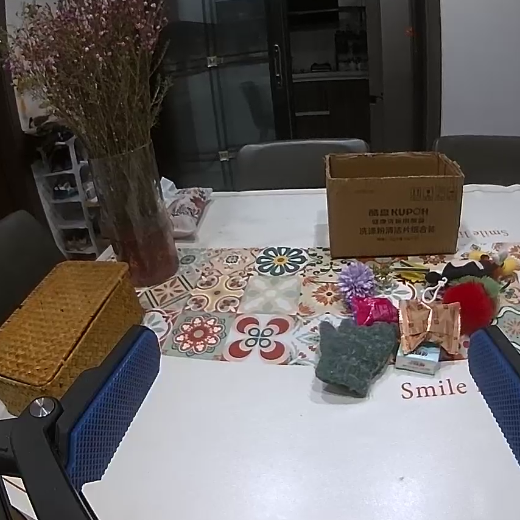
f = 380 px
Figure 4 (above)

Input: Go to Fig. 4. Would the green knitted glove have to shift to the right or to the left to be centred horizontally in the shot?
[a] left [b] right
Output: a
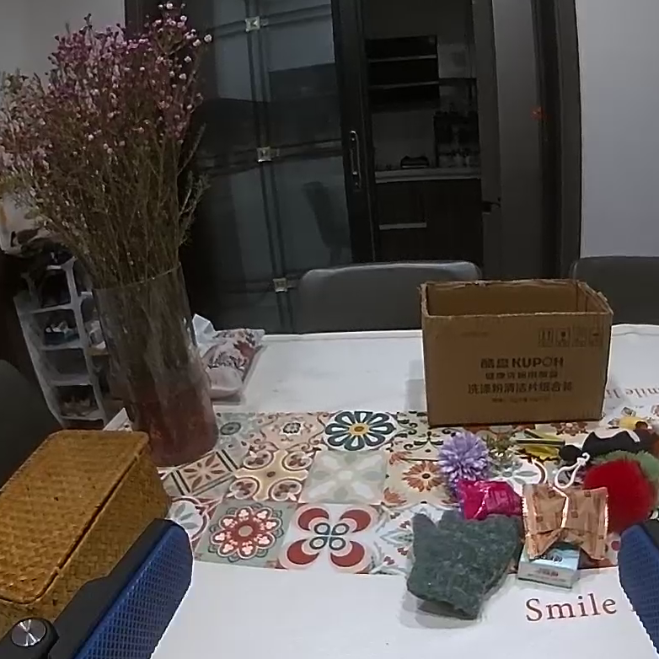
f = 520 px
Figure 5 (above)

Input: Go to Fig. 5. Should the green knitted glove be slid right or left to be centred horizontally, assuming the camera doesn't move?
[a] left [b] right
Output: a
